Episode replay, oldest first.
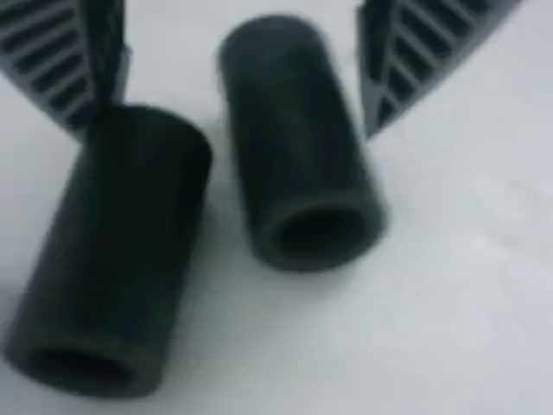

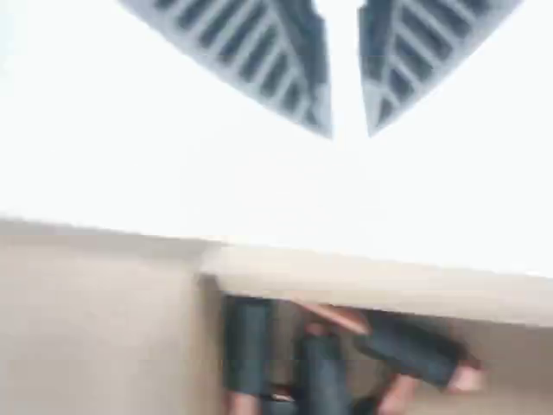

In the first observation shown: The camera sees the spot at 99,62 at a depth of 8.2 cm.
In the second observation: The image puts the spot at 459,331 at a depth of 24.0 cm.
